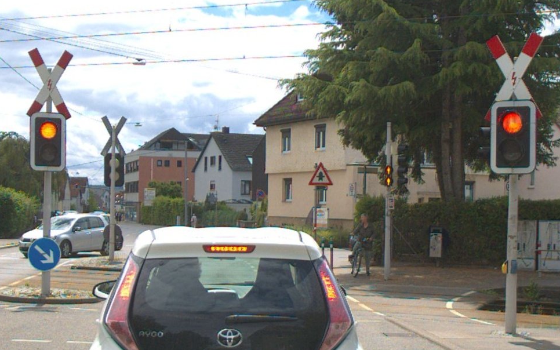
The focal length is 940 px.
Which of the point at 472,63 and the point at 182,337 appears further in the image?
the point at 472,63

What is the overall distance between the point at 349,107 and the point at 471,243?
5.26 m

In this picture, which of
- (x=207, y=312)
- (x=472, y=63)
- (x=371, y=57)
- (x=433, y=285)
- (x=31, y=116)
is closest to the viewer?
(x=207, y=312)

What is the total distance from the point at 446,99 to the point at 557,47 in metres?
3.60

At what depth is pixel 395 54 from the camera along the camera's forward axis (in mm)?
24782

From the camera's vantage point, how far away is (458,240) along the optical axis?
1108 inches

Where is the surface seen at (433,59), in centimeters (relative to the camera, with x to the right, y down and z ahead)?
(460, -330, 2855)

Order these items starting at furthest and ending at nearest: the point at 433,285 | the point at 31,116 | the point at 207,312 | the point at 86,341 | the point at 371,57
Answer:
the point at 371,57
the point at 433,285
the point at 31,116
the point at 86,341
the point at 207,312

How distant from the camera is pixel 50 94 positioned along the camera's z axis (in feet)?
55.7

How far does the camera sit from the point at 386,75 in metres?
26.2

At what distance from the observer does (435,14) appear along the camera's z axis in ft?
92.7

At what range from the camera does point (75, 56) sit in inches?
680

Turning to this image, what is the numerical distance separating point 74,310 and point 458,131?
16.3 m

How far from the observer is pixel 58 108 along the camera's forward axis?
17106mm

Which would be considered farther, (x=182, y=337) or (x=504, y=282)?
(x=504, y=282)

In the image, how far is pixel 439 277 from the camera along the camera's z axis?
2556 centimetres

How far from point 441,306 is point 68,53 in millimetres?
8824

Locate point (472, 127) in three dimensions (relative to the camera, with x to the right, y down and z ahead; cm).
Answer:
(550, -128, 2725)

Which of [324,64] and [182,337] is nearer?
[182,337]

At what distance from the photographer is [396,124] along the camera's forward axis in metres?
26.5

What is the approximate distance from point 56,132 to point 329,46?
13699 mm

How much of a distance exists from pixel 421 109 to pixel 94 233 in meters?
12.9

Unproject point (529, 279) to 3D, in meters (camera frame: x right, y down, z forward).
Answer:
(6.58, 2.64, 25.00)
